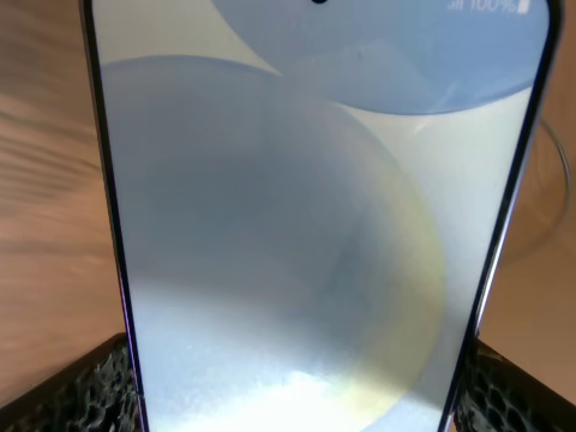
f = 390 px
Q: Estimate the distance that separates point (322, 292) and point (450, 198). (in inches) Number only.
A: 1.3
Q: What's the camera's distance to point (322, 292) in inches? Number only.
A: 3.3
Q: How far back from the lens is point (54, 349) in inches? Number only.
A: 11.0
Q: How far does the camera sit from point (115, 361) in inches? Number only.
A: 3.2
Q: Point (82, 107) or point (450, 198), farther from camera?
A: point (82, 107)
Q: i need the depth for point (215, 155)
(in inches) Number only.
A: 2.9
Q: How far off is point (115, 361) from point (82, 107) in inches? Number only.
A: 4.6
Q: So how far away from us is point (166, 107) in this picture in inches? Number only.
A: 2.8
